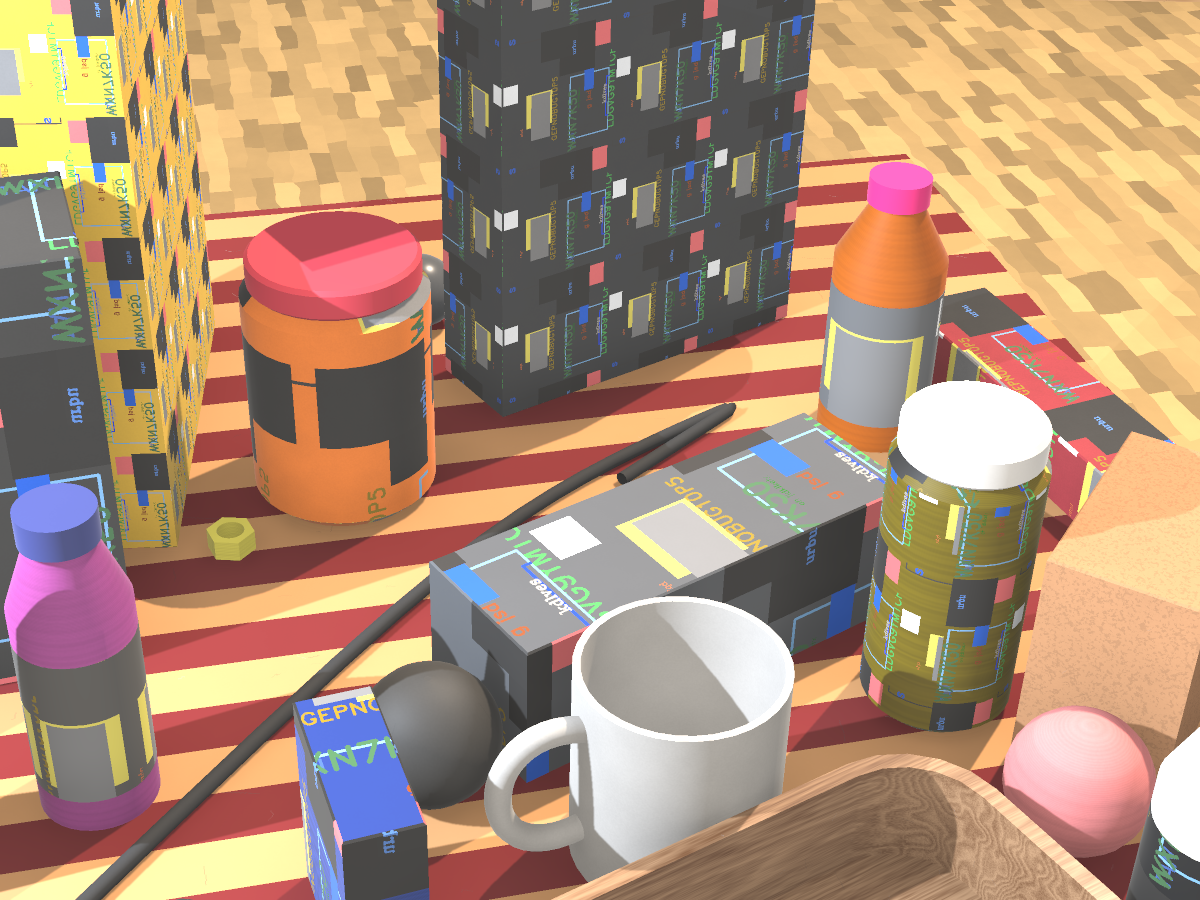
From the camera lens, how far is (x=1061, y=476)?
91.6cm

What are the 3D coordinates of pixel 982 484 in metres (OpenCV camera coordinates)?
(0.143, 0.013, 0.715)

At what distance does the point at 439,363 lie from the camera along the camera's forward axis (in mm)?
1020

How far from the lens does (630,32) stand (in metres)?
0.906

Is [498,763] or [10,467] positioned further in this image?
[10,467]

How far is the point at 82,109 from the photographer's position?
757 mm

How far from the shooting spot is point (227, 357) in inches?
40.15

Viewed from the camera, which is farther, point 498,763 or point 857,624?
point 857,624

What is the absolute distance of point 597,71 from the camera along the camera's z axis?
0.905 meters

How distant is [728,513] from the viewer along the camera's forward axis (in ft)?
2.621

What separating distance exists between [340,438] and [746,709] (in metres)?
0.241

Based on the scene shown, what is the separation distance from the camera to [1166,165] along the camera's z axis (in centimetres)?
302.3

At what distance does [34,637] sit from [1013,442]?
36.5cm

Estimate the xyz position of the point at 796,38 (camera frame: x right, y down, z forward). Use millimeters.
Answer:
(100, -209, 972)

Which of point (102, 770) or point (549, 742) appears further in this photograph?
point (102, 770)

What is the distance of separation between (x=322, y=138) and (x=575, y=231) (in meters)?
2.160

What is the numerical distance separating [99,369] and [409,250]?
5.72 inches
